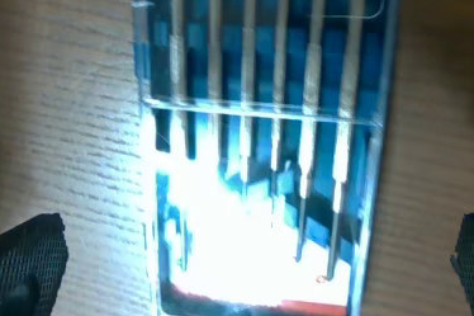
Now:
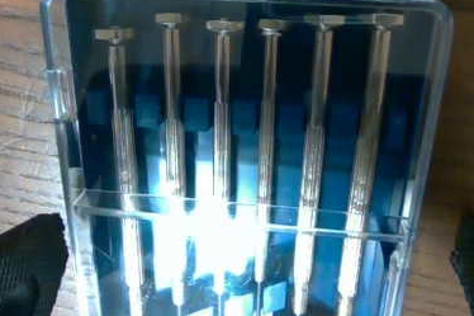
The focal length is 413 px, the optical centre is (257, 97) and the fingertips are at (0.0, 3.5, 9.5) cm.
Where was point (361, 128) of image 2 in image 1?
[346, 48]
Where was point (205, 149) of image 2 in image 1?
[237, 63]
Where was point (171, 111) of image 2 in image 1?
[213, 35]
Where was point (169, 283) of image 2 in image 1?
[208, 161]
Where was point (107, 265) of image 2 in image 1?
[165, 146]
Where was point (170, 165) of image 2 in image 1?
[211, 75]
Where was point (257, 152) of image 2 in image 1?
[271, 67]
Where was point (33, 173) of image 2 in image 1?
[108, 94]
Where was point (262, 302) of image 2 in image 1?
[277, 186]
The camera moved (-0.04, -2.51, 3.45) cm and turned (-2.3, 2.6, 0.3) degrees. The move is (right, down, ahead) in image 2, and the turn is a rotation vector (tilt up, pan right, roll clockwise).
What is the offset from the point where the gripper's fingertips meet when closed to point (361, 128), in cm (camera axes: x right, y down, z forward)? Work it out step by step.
Same point in image 1: (346, 48)
Lens distortion: small
With the camera's turn undone = (346, 48) rotated by (2.3, -2.6, -0.3) degrees = (327, 31)
Shift in y = 31 - 128 = -97 px
Pixels from centre = 31 - 97 = -66 px
Depth = (focal length * move down - pixels from centre * move ahead) / shift = (413 * (-2.51) - (-66) * 3.45) / (-97) = (-1036.63 - (-227.7)) / (-97) = -808.93 / (-97) = 8.3 cm
Right of the camera = (x - centre x) * depth / focal length = (361 - 257) * 8.3 / 413 = 2.1 cm
Down from the camera = (y - centre y) * depth / focal length = (128 - 97) * 8.3 / 413 = 0.6 cm
Offset = (right, down, depth) - fingertips = (2.1, 0.6, 8.3) - (0.0, 3.5, 9.5) = (2.1, -2.9, -1.2) cm
Would the fingertips close on that exact spot? no
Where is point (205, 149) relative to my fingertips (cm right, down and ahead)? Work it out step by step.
Same point in image 1: (237, 63)
Lens distortion: small
With the camera's turn undone = (237, 63) rotated by (2.3, -2.6, -0.3) degrees = (218, 46)
Shift in y = 46 - 149 = -103 px
Pixels from centre = 46 - 97 = -51 px
Depth = (focal length * move down - pixels from centre * move ahead) / shift = (413 * (-2.51) - (-51) * 3.45) / (-103) = (-1036.63 - (-175.95)) / (-103) = -860.68 / (-103) = 8.4 cm
Right of the camera = (x - centre x) * depth / focal length = (205 - 257) * 8.4 / 413 = -1.1 cm
Down from the camera = (y - centre y) * depth / focal length = (149 - 97) * 8.4 / 413 = 1.1 cm
Offset = (right, down, depth) - fingertips = (-1.1, 1.1, 8.4) - (0.0, 3.5, 9.5) = (-1.1, -2.4, -1.1) cm
Would the fingertips close on that exact spot? no
